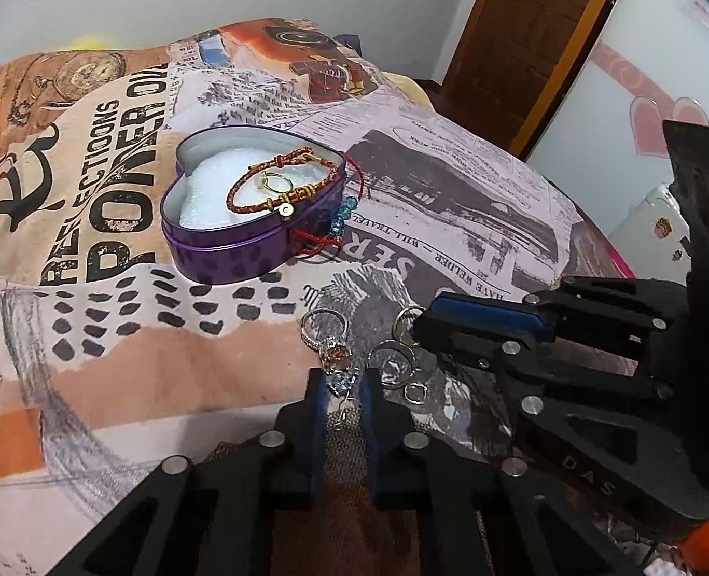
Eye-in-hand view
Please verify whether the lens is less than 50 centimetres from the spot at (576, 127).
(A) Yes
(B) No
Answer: (B)
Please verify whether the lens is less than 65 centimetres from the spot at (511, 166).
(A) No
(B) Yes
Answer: (B)
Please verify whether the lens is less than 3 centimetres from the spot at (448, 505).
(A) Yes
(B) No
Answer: (B)
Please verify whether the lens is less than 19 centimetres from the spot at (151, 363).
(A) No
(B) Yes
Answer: (B)
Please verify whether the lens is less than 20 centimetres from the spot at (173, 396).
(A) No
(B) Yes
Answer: (B)
